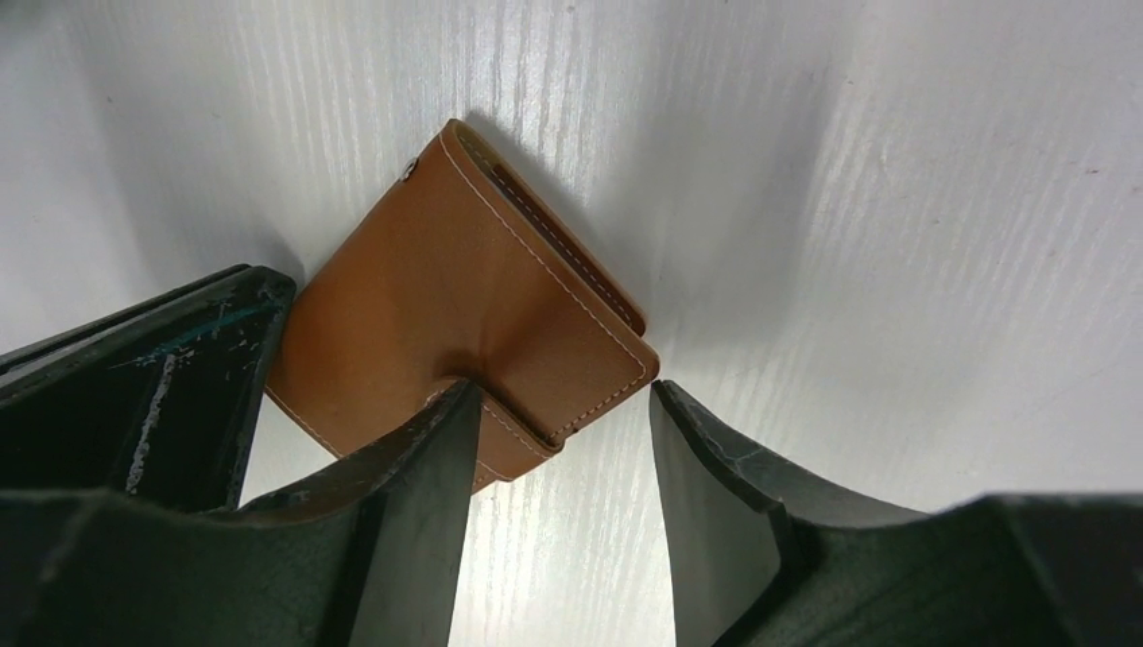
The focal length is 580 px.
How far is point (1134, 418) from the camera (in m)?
0.139
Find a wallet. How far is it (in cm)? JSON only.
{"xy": [462, 290], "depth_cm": 14.8}
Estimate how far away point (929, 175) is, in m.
0.125
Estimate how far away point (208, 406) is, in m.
0.151
